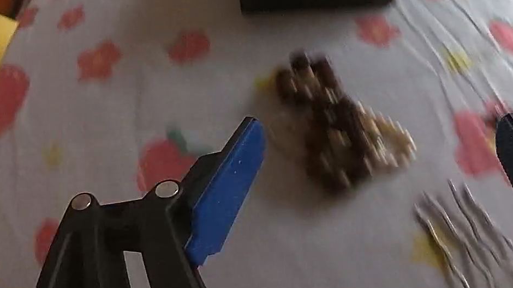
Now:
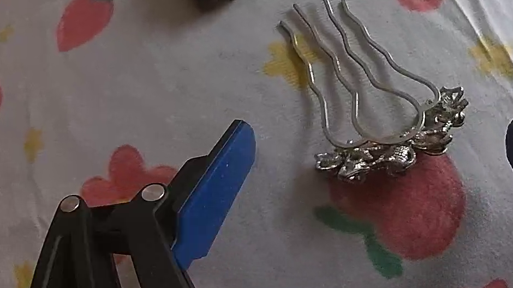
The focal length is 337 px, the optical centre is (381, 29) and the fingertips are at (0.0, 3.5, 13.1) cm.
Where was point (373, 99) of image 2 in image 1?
[499, 275]
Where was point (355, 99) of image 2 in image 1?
[488, 277]
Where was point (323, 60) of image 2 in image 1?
[457, 247]
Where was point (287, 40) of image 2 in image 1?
[425, 230]
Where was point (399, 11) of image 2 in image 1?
[508, 192]
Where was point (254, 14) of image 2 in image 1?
[387, 201]
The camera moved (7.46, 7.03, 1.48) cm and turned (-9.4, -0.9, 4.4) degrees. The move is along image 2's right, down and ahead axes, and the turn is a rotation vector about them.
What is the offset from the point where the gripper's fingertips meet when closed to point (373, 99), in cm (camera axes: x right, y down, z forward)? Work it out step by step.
In image 1: (499, 275)
Lens distortion: too large to triangulate
Estimated depth ≈ 13.5 cm
Right of the camera = (x − centre x) × depth / focal length = (373 − 381) × 13.5 / 337 = -0.3 cm
Down from the camera = (y − centre y) × depth / focal length = (99 − 29) × 13.5 / 337 = 2.8 cm
From the fingertips = (right, down, depth) − fingertips = (-0.3, 2.8, 13.5) − (0.0, 3.5, 13.1) = (-0.3, -0.7, 0.4) cm
Between the fingers? maybe
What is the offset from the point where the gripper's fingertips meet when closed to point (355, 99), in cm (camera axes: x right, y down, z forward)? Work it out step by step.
In image 1: (488, 277)
Lens distortion: too large to triangulate
Estimated depth ≈ 13.4 cm
Right of the camera = (x − centre x) × depth / focal length = (355 − 381) × 13.4 / 337 = -1.0 cm
Down from the camera = (y − centre y) × depth / focal length = (99 − 29) × 13.4 / 337 = 2.8 cm
From the fingertips = (right, down, depth) − fingertips = (-1.0, 2.8, 13.4) − (0.0, 3.5, 13.1) = (-1.0, -0.7, 0.3) cm
Between the fingers? maybe
